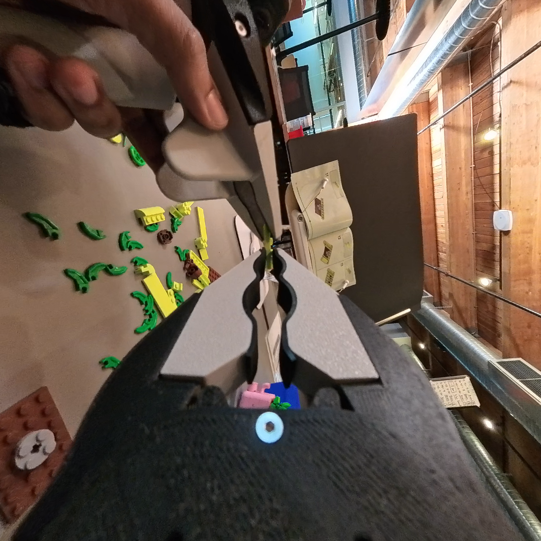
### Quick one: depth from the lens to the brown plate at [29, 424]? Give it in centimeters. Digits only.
11.7

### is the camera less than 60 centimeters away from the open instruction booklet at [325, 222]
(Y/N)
Y

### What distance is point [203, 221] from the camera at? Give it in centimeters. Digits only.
34.5

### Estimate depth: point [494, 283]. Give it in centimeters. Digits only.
349.3

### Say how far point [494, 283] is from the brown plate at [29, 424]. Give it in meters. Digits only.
4.920

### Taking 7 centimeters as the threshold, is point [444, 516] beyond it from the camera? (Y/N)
N

